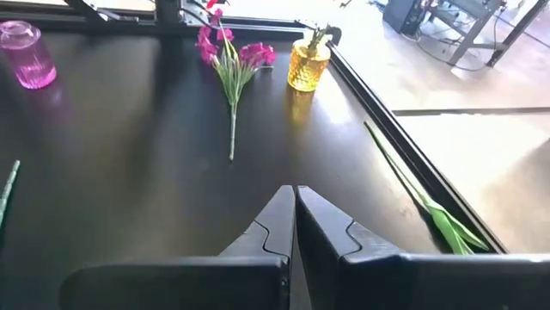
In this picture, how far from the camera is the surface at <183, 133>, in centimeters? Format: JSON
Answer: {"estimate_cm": 42.0}
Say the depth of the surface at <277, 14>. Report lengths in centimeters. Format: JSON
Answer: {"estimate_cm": 75.6}
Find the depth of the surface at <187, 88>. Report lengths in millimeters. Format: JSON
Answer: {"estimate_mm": 498}
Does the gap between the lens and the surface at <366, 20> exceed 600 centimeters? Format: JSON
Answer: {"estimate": false}
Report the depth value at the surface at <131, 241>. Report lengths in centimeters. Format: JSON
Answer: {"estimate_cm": 29.9}
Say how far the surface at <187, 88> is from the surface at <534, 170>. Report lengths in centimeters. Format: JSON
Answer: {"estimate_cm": 242.0}
